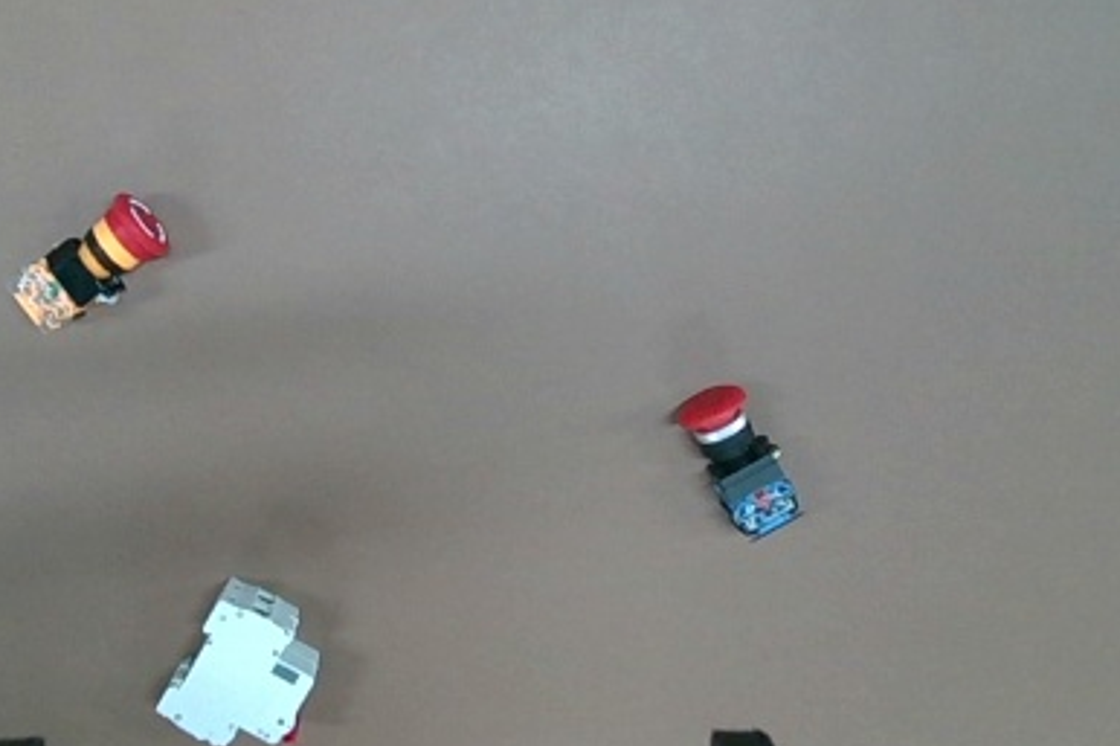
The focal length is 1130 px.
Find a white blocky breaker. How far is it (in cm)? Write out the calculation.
Pixel: (250, 677)
Edge pixels: (210, 745), (288, 603)
Span in the image = sqrt((288 - 210)**2 + (745 - 603)**2) = 162 px
Real span ~ 8.5 cm
Distance = focal length * real span / span in the image = 1130 * 8.5 / 162 = 59.3 cm
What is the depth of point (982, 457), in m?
0.622
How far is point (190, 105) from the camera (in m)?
0.586
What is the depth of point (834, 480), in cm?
62.3
